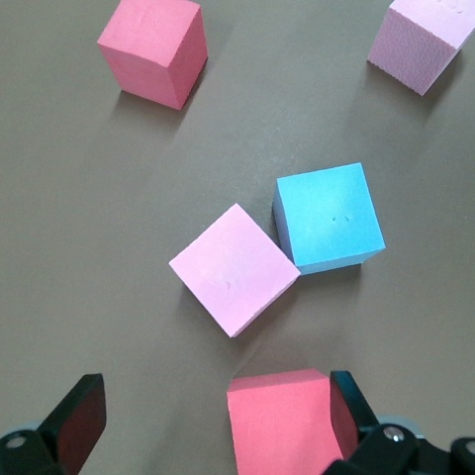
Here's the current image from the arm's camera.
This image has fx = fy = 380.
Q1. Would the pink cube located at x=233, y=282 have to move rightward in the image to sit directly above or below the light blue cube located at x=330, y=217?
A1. yes

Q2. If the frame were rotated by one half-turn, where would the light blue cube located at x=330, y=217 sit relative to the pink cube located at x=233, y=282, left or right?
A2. left

